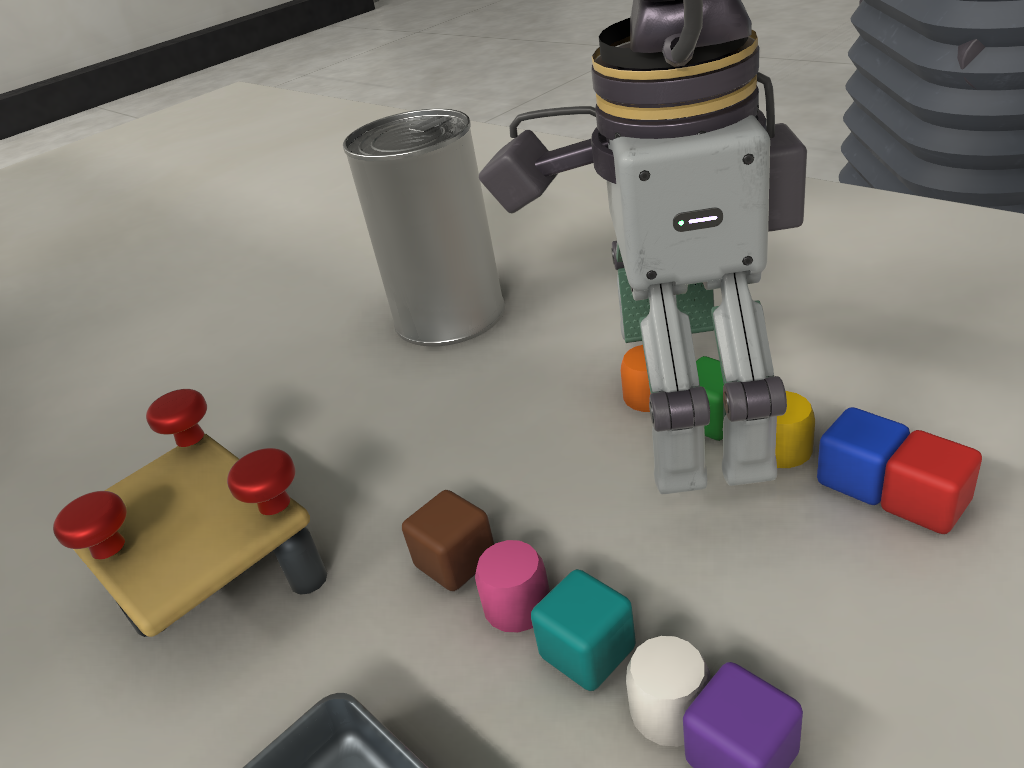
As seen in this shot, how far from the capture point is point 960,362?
43.8cm

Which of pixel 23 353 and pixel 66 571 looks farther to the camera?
pixel 23 353

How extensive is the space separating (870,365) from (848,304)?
0.064 m

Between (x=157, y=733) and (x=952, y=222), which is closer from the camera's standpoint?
(x=157, y=733)

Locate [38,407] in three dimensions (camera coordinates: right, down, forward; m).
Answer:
(-0.319, 0.016, 0.552)

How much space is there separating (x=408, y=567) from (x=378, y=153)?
0.241m

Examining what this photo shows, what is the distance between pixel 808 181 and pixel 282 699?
53.7 cm

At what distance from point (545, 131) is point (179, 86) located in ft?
8.676

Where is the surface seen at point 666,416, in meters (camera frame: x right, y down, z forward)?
(0.061, 0.013, 0.324)

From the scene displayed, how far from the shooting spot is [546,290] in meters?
0.571

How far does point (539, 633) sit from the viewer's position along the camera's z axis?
315mm

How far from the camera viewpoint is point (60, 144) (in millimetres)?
4007

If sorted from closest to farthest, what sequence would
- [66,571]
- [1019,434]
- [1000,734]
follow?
1. [1000,734]
2. [1019,434]
3. [66,571]

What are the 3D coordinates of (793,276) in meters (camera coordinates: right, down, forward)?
(0.184, -0.070, 0.535)

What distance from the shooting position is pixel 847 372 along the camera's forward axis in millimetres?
447

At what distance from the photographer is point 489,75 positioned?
379.6cm

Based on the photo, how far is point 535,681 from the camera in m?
0.322

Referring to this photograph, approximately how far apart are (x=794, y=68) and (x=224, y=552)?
3364mm

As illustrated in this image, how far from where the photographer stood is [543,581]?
33.8 centimetres

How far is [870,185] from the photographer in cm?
94.2

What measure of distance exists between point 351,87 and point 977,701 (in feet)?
13.617

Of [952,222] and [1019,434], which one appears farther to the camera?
[952,222]

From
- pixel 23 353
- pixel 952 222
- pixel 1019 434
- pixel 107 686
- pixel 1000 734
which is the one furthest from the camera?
pixel 23 353
